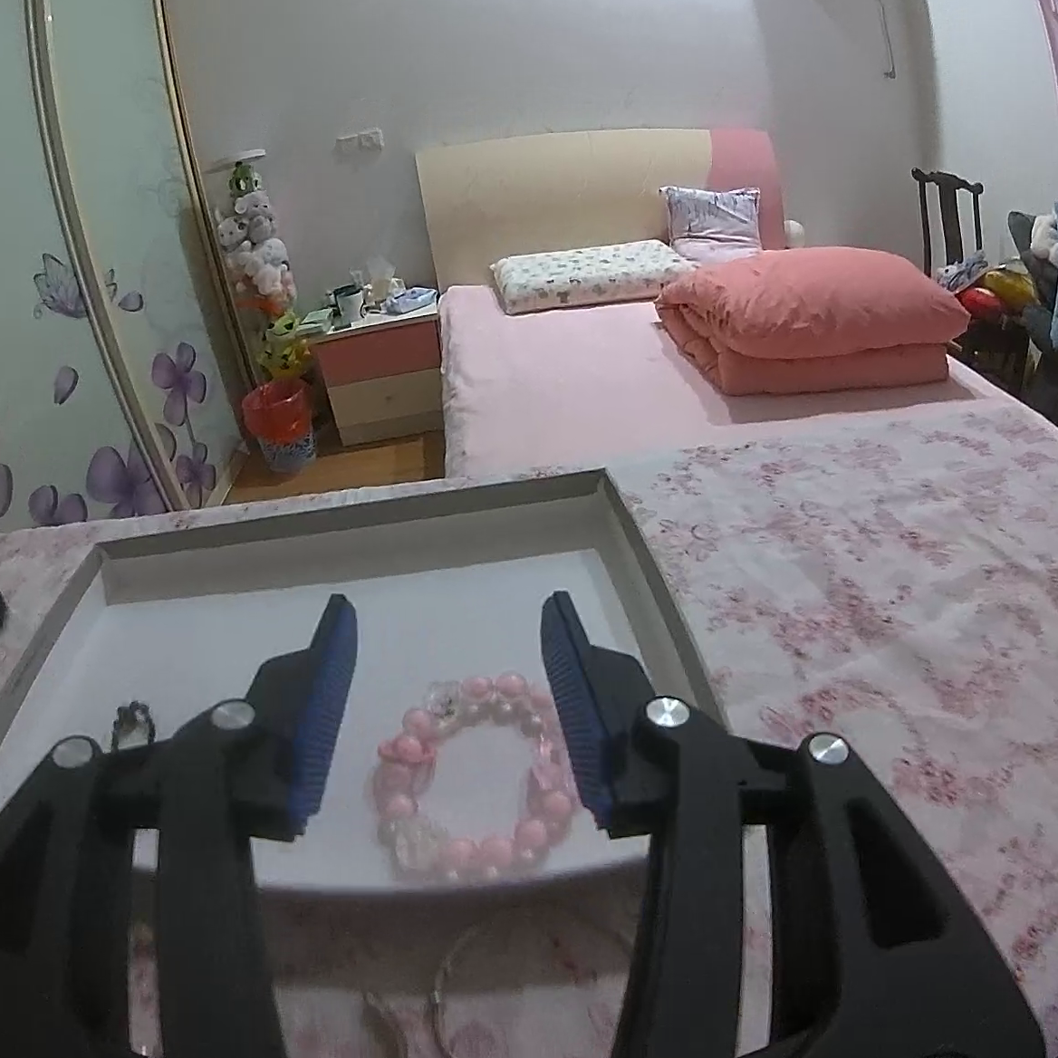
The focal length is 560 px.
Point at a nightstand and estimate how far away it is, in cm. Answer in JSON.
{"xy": [379, 363], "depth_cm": 194.4}
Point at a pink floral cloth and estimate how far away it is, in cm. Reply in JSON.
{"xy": [907, 641], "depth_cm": 18.5}
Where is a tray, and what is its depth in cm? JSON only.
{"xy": [168, 620], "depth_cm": 29.3}
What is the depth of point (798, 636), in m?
0.21
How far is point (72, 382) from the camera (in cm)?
119.5
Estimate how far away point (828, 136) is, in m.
1.72
